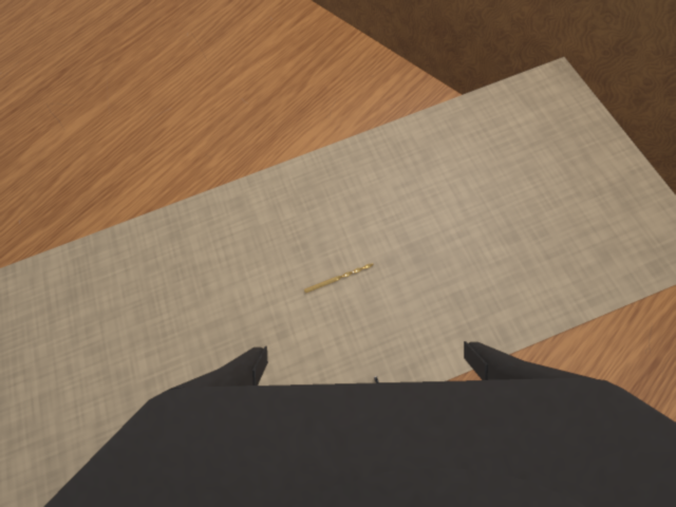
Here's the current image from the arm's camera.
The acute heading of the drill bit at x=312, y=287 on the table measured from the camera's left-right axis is 21°.
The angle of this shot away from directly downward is 21°.
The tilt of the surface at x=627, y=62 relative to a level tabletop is 90°.
